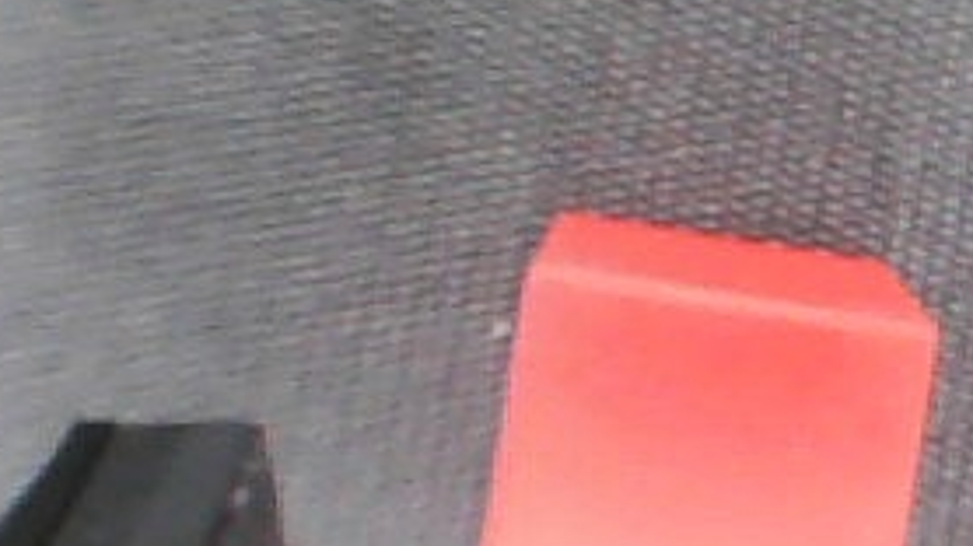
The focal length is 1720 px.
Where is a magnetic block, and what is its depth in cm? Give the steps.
Pixel: (705, 484)
Opposite edges: (502, 443), (907, 507)
Span in pixels = √((907 - 502)² + (507 - 443)²) = 410 px
Actual span ≈ 3.2 cm
Distance = focal length · actual span / span in pixels = 1720 · 3.2 / 410 = 13.4 cm
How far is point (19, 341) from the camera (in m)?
0.168
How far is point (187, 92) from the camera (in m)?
0.168
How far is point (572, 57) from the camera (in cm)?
16.9
